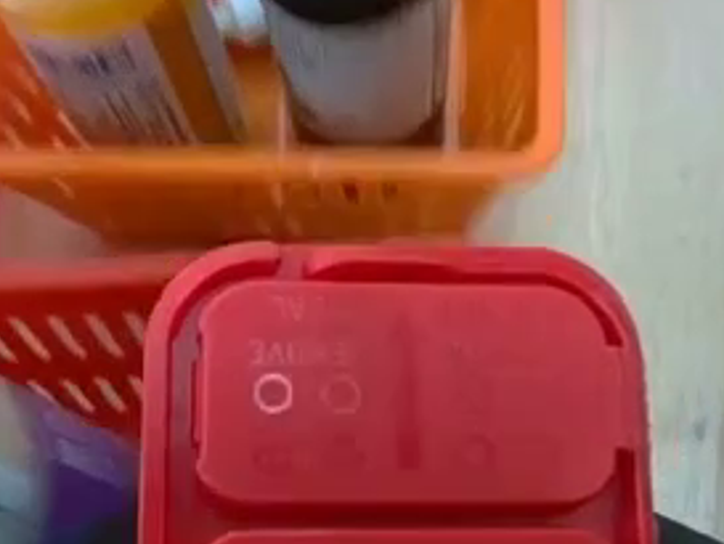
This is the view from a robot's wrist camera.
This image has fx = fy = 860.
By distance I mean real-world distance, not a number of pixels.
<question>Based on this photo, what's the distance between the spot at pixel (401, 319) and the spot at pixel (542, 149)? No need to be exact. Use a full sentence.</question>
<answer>The actual distance between the spot at pixel (401, 319) and the spot at pixel (542, 149) is close to 70 mm.</answer>
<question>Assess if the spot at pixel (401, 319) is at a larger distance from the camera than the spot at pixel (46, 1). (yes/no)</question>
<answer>No</answer>
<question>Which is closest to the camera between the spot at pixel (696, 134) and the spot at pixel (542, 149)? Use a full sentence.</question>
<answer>Comparing the spot at pixel (696, 134) and the spot at pixel (542, 149), the smaller distance from the camera belongs to the spot at pixel (542, 149).</answer>
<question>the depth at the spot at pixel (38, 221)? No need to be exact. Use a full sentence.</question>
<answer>From the viewpoint of this photo, the spot at pixel (38, 221) is 206 mm away.</answer>
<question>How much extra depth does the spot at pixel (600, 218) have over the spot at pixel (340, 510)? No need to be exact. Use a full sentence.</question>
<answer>In this image, the spot at pixel (600, 218) is behind the spot at pixel (340, 510) by roughly 125 mm.</answer>
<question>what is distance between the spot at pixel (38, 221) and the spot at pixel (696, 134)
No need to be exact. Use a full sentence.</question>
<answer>Between the spot at pixel (38, 221) and the spot at pixel (696, 134), the distance is 156 mm.</answer>
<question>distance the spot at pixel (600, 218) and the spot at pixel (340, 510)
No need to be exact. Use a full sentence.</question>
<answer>The Euclidean distance from the spot at pixel (600, 218) to the spot at pixel (340, 510) measures 141 mm.</answer>
